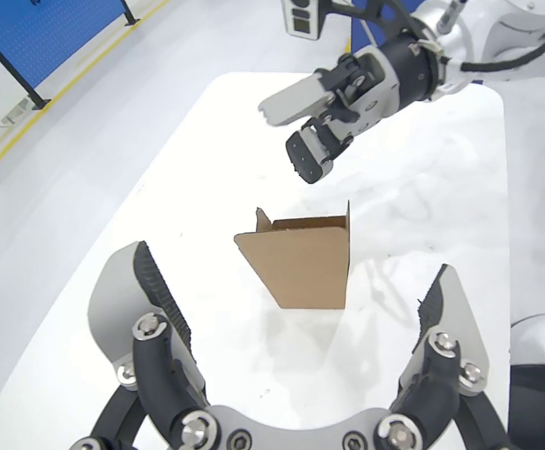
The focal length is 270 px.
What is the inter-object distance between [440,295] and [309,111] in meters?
0.156

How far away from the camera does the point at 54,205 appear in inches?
65.09

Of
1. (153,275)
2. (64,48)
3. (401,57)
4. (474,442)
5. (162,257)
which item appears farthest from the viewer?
(64,48)

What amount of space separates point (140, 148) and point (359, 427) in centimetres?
199.9

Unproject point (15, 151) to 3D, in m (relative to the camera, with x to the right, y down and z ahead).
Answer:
(-1.907, -0.545, 2.099)

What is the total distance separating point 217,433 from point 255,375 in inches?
10.60

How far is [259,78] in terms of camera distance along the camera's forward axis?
0.634m

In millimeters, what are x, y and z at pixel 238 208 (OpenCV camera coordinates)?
(-53, -26, 439)

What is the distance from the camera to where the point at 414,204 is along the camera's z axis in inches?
14.74

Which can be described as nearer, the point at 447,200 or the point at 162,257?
the point at 447,200

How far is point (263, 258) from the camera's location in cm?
24.3

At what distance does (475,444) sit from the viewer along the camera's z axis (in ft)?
0.199

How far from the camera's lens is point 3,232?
162.0 cm

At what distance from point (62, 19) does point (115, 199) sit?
2211 millimetres

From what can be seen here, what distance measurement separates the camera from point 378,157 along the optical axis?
0.436 metres

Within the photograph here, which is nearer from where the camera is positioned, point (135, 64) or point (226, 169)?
point (226, 169)

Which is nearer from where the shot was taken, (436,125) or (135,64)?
(436,125)

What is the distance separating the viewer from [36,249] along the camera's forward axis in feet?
4.881

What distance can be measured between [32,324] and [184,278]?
1.342 meters

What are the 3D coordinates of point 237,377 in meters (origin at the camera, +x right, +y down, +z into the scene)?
(-0.041, 0.174, 0.296)

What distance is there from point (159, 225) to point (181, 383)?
41.9 cm

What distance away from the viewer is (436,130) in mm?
441

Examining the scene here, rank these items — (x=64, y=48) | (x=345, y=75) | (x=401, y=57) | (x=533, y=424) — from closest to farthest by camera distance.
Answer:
(x=345, y=75)
(x=401, y=57)
(x=533, y=424)
(x=64, y=48)
